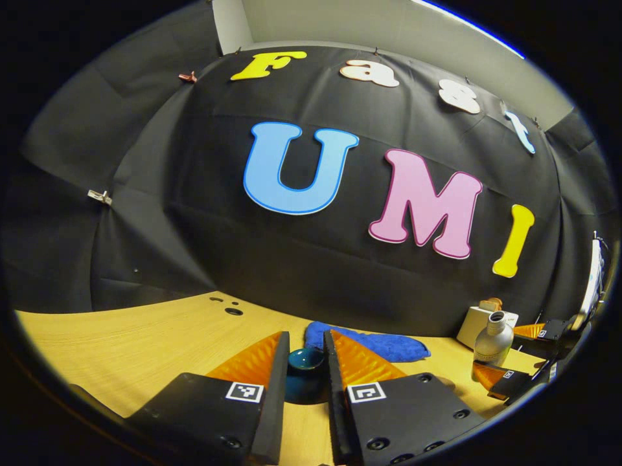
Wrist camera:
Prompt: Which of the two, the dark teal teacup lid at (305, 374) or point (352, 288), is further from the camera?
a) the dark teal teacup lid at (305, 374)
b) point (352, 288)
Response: b)

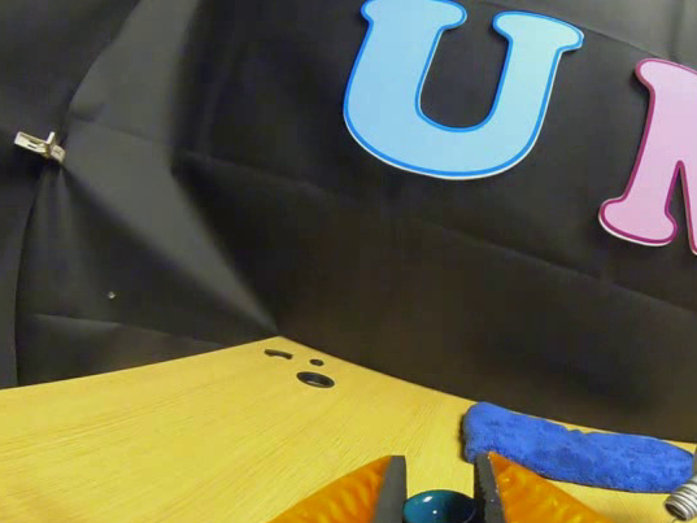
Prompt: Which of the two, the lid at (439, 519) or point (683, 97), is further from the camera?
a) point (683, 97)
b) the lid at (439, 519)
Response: a)

